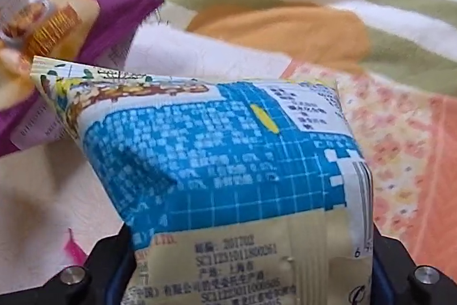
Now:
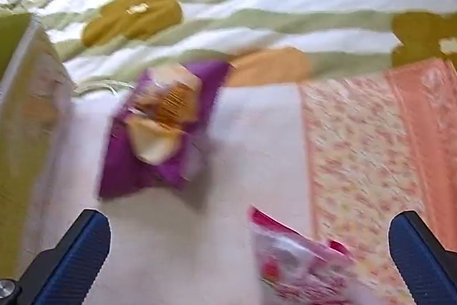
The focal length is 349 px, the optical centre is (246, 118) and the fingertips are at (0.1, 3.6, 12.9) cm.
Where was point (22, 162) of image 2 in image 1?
out of view
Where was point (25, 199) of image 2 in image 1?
out of view
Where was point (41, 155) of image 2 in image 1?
out of view
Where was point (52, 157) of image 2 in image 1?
out of view
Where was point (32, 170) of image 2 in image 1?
out of view
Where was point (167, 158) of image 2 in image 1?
[6, 109]
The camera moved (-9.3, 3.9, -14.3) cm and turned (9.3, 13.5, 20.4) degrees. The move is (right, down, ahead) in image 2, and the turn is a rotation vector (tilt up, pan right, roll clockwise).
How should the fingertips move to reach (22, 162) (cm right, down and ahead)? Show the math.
Same point in image 1: out of view, so can't triangulate
Depth ≈ 25.7 cm
Right of the camera ≈ -19.6 cm
Down from the camera ≈ 3.9 cm
From the fingertips = (right, down, depth) - fingertips = (-19.6, 3.9, 25.7) - (0.1, 3.6, 12.9) = (-19.7, 0.3, 12.8) cm
Between the fingers? no
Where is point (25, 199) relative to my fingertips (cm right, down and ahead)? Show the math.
Same point in image 1: out of view, so can't triangulate
Depth ≈ 25.4 cm
Right of the camera ≈ -19.4 cm
Down from the camera ≈ 7.1 cm
From the fingertips = (right, down, depth) - fingertips = (-19.4, 7.1, 25.4) - (0.1, 3.6, 12.9) = (-19.5, 3.5, 12.5) cm
Between the fingers? no
